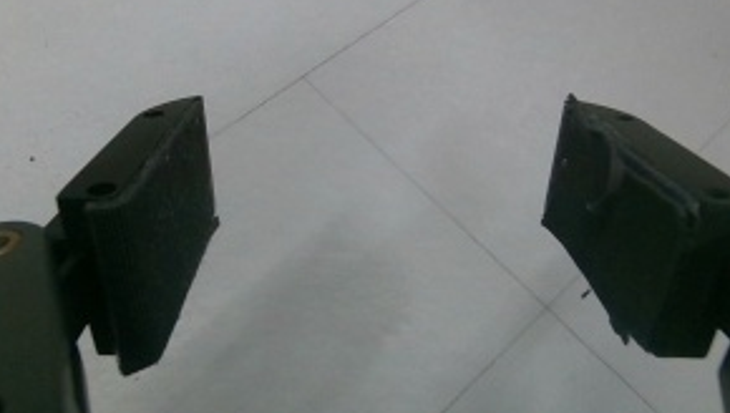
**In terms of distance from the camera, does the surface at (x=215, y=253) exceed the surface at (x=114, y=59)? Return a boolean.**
false

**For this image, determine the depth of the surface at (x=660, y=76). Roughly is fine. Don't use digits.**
sixteen centimetres

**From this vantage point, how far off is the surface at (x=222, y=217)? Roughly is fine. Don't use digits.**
fourteen centimetres

